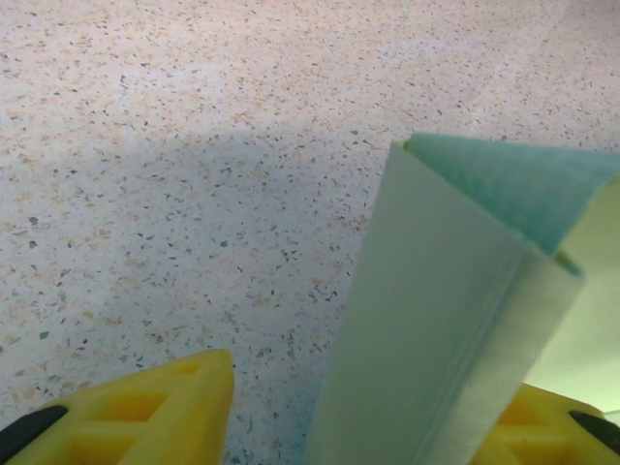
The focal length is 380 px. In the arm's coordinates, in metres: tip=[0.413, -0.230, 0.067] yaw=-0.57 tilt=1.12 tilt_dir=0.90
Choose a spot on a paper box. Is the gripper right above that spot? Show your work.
Paper box: at (436, 321)
Spot straight below the gripper: (284, 413)
Gap right in the picture ≈ 0.009 m
Gap up in the picture ≈ -0.006 m (measured in the arm's xy plane; from this camera angle, the point appears above the landing spot)
Picture right, in the arm's axes = (cos(yaw), sin(yaw)) = (cos(-0.57), sin(-0.57)) = (0.842, -0.540)
Picture up, in the arm's axes = (-sin(yaw), cos(yaw)) = (0.540, 0.842)
Move = gap right × picture right + gap up × picture up = 0.009 × (0.842, -0.540) + (-0.006) × (0.540, 0.842) = (0.004, -0.010) m
Goal = tip + move = (0.413, -0.230) + (0.004, -0.010) = (0.417, -0.240) m
Distance to move = √(0.004² + (-0.010)²) = 0.011 m
Lined up (within 0.02 m)? 0.011 < 0.02, so yes
